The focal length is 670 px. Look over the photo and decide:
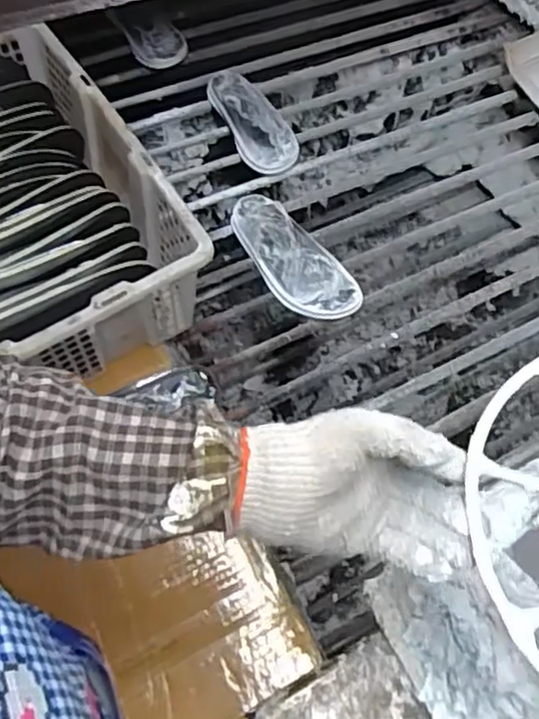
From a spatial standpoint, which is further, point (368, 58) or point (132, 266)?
point (368, 58)

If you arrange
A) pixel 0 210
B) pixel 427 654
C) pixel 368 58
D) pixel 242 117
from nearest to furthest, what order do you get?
pixel 427 654
pixel 0 210
pixel 242 117
pixel 368 58

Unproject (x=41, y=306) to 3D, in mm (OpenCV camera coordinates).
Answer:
(-217, -53, 649)

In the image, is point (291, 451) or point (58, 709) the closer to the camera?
point (58, 709)

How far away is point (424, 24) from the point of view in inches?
48.93

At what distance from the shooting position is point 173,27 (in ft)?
3.835

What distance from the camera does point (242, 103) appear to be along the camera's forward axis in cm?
106.7

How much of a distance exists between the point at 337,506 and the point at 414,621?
243 mm

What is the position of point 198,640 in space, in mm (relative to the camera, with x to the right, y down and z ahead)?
(-64, 254, 668)

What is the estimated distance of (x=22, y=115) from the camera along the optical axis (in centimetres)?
75.7

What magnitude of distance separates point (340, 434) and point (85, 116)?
1.902ft

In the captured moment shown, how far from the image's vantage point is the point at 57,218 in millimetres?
683

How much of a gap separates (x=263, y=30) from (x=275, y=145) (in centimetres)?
34.5

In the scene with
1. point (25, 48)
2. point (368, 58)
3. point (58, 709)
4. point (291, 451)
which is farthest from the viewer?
point (368, 58)

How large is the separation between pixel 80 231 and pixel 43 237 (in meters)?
0.036

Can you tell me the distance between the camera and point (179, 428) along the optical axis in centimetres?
45.9

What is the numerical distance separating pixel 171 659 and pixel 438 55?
1090mm

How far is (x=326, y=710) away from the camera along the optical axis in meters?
0.620

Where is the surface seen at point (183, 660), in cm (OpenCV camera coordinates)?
(-7.7, 26.8, 66.0)

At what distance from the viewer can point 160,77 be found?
44.82 inches

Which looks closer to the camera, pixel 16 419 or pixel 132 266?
pixel 16 419

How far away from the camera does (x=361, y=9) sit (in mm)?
1238

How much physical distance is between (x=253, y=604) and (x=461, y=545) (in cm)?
27.6
